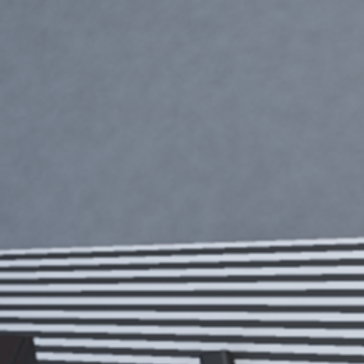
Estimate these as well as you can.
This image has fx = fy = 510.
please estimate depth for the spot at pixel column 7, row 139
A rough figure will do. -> The depth is 182 centimeters.
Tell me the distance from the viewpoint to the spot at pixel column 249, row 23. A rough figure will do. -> 165 centimeters.
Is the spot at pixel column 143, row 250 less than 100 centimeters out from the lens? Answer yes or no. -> Yes
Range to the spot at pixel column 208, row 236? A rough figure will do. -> 141 centimeters.
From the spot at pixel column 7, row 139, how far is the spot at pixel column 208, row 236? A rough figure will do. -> ~85 centimeters
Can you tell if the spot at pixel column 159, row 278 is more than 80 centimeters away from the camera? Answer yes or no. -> No
